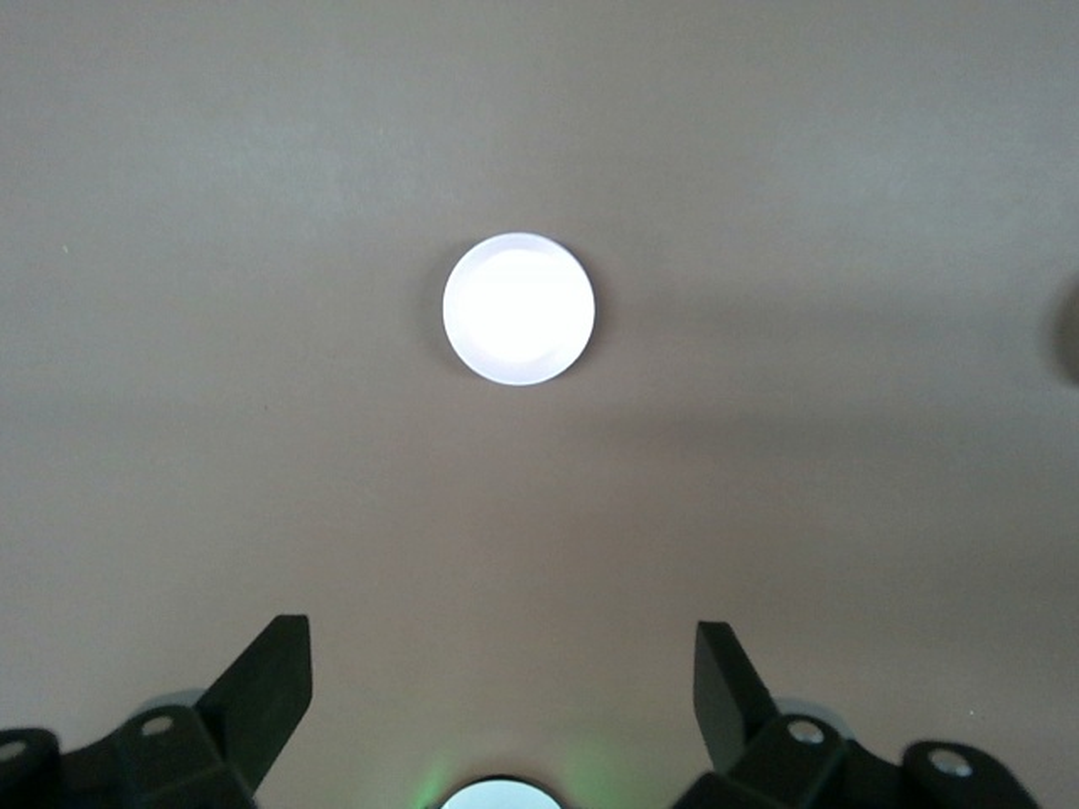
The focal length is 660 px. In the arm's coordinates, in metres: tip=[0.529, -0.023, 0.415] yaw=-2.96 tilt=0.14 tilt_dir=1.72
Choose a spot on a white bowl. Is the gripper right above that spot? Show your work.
White bowl: at (520, 309)
Where the gripper would land: (534, 379)
Gap right in the image ≈ -0.011 m
Gap up in the image ≈ 0.056 m
Image right, in the arm's axes = (cos(yaw), sin(yaw)) = (cos(-2.96), sin(-2.96)) = (-0.984, -0.181)
Image up, in the arm's axes = (-sin(yaw), cos(yaw)) = (0.181, -0.984)
Move = gap right × image right + gap up × image up = -0.011 × (-0.984, -0.181) + 0.056 × (0.181, -0.984) = (0.021, -0.053) m
Target = tip + move = (0.529, -0.023) + (0.021, -0.053) = (0.550, -0.076) m
Length of the move = √(0.021² + (-0.053)²) = 0.057 m
Lined up (within 0.02 m)? 0.057 ≥ 0.02, so no
